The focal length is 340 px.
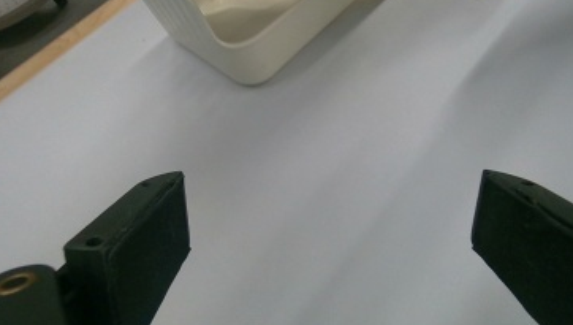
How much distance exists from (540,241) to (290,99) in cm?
20.6

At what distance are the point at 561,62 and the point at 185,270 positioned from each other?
0.924 feet

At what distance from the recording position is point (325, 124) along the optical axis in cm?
24.3

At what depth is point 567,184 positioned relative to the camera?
0.189 m

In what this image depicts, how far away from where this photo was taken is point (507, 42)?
0.806ft

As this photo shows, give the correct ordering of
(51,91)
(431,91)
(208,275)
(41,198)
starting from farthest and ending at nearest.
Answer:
(51,91) → (41,198) → (431,91) → (208,275)

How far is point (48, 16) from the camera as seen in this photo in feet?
4.997

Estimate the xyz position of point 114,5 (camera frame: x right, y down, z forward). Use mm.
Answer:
(-198, -181, 401)

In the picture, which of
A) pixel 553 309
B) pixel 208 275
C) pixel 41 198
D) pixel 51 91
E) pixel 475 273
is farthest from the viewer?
pixel 51 91

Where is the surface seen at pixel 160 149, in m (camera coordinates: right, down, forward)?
(-0.095, -0.009, 0.261)

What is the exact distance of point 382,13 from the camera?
285 mm

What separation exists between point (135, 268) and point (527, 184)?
0.092 m

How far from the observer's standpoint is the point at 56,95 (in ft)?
1.035

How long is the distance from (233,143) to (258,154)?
22 millimetres

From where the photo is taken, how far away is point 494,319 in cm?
16.6

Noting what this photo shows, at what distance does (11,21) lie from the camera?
1448 mm

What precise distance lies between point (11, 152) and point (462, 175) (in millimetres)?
348

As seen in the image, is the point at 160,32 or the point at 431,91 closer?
the point at 431,91

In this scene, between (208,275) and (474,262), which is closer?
(474,262)

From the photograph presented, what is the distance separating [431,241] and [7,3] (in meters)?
1.883

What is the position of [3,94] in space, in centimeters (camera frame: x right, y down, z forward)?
(-29.3, -7.1, 36.1)

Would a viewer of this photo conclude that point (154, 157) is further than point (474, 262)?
Yes

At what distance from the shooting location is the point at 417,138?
223 millimetres
